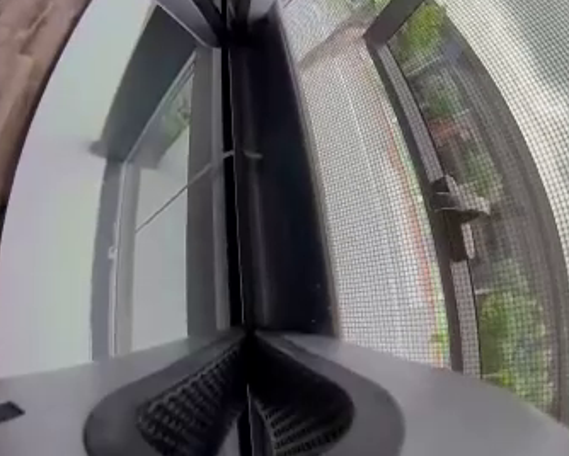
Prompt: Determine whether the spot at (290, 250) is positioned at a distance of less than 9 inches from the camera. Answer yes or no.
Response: Yes

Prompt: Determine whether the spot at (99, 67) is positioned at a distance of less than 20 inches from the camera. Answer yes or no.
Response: No

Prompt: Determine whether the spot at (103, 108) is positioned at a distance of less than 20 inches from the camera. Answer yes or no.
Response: No

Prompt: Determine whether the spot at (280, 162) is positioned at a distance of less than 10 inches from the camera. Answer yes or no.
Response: Yes

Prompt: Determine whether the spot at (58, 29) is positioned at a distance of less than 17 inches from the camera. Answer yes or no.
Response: No

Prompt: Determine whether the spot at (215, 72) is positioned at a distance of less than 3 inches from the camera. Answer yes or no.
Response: No

